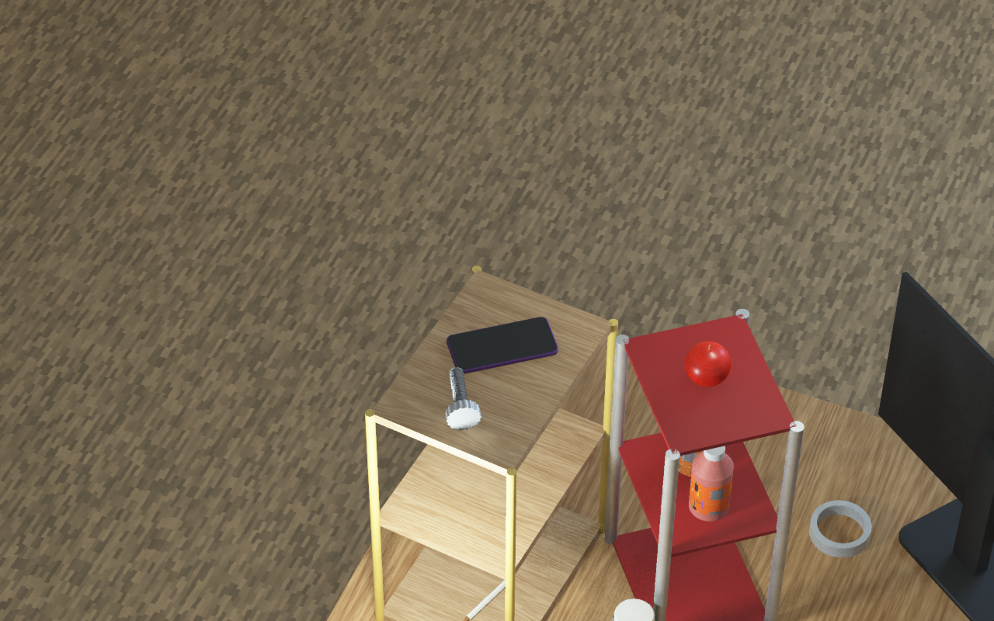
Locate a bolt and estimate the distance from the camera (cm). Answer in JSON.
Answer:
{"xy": [461, 406], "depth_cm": 362.4}

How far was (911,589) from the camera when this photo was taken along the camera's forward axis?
13.377ft

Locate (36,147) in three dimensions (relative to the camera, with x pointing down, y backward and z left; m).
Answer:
(-0.369, -5.924, 1.039)

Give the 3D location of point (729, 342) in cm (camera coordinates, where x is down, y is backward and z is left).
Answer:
(4.7, -379.1, -33.6)

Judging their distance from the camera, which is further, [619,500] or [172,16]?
[172,16]

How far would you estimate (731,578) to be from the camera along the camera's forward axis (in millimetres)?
4081

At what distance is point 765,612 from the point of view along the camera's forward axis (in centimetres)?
400.7

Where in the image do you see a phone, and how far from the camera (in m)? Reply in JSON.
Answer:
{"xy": [502, 345], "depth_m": 3.753}

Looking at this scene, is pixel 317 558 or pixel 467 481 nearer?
pixel 467 481

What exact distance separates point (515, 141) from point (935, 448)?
205.3cm

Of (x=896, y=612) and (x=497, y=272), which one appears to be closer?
(x=896, y=612)

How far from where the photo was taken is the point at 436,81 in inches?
239.30

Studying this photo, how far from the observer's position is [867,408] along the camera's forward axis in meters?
5.408

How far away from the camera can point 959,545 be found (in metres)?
4.085

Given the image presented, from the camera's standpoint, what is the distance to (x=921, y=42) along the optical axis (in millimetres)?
6176

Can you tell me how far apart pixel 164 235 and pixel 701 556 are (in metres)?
2.011

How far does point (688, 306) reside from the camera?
5.601 metres

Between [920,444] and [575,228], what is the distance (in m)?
1.752

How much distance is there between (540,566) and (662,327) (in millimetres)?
1544
